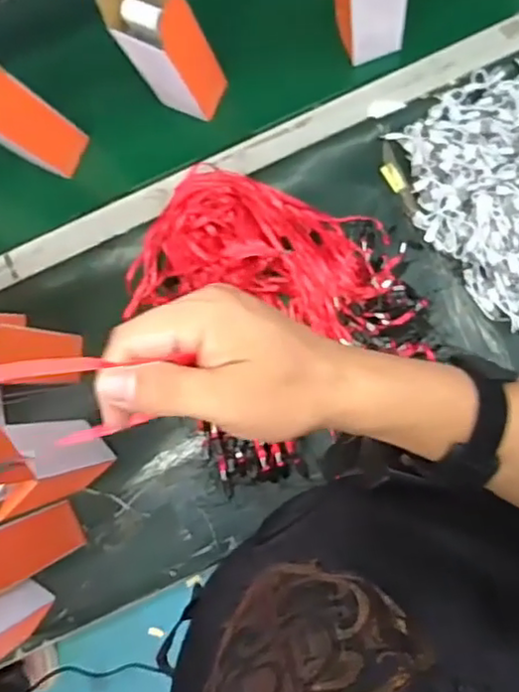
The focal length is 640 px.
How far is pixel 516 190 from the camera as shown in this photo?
0.677 metres

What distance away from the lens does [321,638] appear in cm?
32.6

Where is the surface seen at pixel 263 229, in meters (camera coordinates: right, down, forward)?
(0.011, -0.130, 0.713)

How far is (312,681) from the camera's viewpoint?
0.986ft

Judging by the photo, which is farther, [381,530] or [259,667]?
[381,530]

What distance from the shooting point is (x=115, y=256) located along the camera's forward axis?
803 millimetres

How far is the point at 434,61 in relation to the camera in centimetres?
75.5

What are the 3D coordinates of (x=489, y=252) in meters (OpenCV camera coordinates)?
(0.268, -0.108, 0.695)

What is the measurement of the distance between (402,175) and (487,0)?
0.271 m

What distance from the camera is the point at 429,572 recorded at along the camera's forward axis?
359 millimetres

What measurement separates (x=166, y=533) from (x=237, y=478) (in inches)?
4.21

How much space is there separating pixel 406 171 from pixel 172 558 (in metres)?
0.535

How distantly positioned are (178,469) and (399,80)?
1.783ft

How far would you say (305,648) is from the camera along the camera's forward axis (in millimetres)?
323

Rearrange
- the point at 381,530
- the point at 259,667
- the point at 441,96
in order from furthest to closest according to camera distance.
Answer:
1. the point at 441,96
2. the point at 381,530
3. the point at 259,667

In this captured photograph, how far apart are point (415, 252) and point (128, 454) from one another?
41.8 centimetres

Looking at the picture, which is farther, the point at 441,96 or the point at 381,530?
the point at 441,96

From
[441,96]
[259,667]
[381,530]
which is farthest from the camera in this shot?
[441,96]

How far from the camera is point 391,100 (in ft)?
2.493

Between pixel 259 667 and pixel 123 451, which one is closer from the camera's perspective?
pixel 259 667

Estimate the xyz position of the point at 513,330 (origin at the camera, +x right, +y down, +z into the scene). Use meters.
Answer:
(0.304, -0.020, 0.713)

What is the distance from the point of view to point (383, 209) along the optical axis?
0.746 meters

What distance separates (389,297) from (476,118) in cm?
23.6
